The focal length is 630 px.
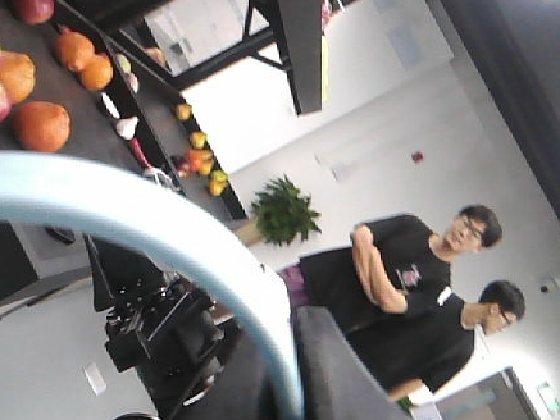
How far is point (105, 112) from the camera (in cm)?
185.6

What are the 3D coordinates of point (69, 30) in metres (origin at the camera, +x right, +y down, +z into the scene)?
(-0.620, -0.531, 1.873)

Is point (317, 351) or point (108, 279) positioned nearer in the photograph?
point (317, 351)

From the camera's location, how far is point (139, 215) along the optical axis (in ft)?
0.253

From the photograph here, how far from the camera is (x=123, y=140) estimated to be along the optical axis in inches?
75.50

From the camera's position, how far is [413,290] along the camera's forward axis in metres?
2.619

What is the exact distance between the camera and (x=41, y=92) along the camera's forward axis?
1.432 metres

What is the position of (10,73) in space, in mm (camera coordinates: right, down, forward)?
(-446, -226, 1056)

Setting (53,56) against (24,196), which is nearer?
(24,196)

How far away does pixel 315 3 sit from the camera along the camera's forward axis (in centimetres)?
146.0

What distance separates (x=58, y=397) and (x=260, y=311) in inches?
104.70

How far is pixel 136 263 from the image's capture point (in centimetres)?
46.0

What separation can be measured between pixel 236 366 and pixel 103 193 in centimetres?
3.8

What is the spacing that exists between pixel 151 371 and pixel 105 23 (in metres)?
1.793

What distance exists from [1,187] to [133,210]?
0.015 meters

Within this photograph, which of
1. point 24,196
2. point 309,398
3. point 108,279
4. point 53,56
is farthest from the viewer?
point 53,56

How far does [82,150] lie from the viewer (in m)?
1.493

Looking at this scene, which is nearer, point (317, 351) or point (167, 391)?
point (317, 351)

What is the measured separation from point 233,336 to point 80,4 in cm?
170.9

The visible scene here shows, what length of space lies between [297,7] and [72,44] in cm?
61.4

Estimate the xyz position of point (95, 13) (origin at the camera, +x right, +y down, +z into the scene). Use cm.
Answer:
(-58.2, -62.0, 199.9)

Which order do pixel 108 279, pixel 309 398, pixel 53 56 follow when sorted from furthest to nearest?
pixel 53 56 → pixel 108 279 → pixel 309 398

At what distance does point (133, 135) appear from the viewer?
2.043 metres
